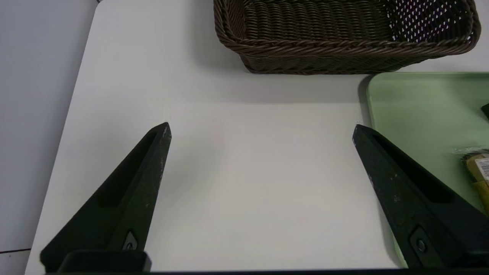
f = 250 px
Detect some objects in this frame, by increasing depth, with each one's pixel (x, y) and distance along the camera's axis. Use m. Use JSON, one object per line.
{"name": "black object", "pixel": [436, 232], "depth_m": 0.071}
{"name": "brown packaged item", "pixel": [476, 164], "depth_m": 0.292}
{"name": "green plastic tray", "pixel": [430, 117], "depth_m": 0.343}
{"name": "brown wicker basket", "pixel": [304, 37], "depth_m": 0.383}

